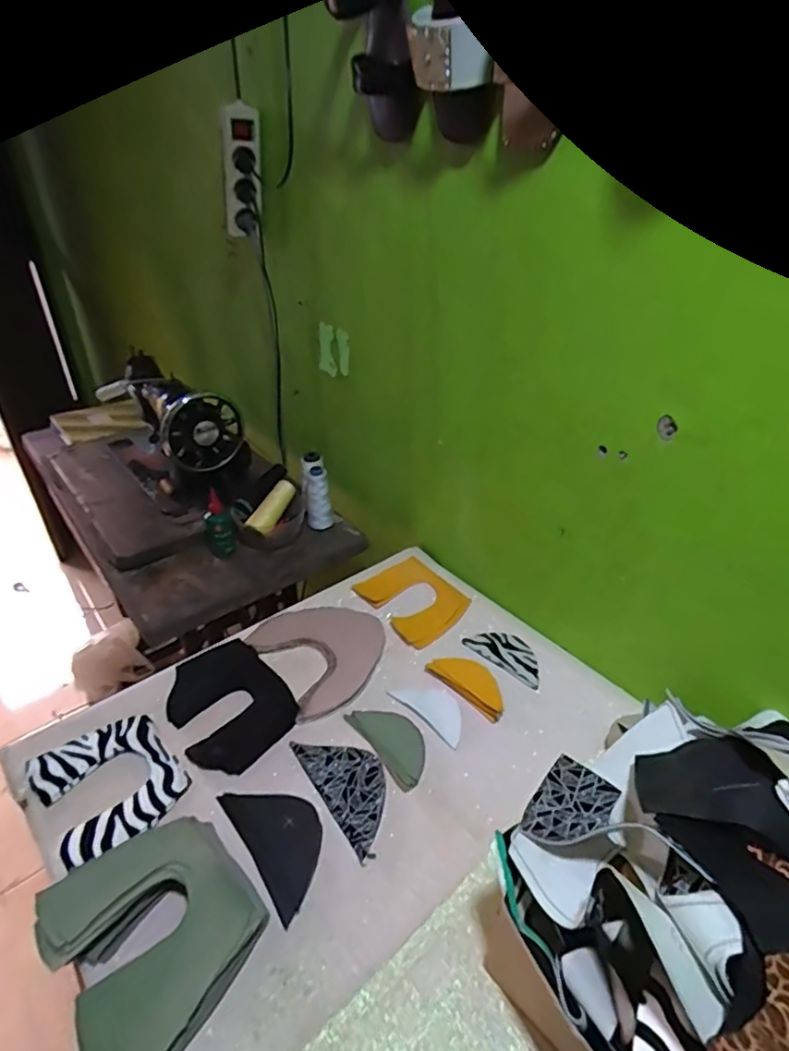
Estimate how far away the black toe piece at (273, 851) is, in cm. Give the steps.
Edge pixels: (218, 797), (286, 929)
Actual size ≈ 14.8 cm
Apparent size = √((286 - 218)² + (929 - 797)²) = 148 px
Focal length ≈ 570 px
Depth = focal length × actual size / apparent size = 570 × 14.8 / 148 = 57.0 cm
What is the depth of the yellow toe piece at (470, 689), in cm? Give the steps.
Edge pixels: (430, 661), (501, 716)
Actual size ≈ 11.3 cm
Apparent size = √((501 - 430)² + (716 - 661)²) = 90 px
Depth = focal length × actual size / apparent size = 570 × 11.3 / 90 = 71.6 cm
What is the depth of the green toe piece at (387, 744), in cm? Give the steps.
Edge pixels: (352, 711), (414, 788)
Actual size ≈ 11.3 cm
Apparent size = √((414 - 352)² + (788 - 711)²) = 99 px
Depth = focal length × actual size / apparent size = 570 × 11.3 / 99 = 65.1 cm
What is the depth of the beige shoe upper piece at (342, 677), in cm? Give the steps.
Edge pixels: (246, 642), (385, 634)
Actual size ≈ 18.8 cm
Apparent size = √((385 - 246)² + (642 - 634)²) = 139 px
Depth = focal length × actual size / apparent size = 570 × 18.8 / 139 = 77.1 cm
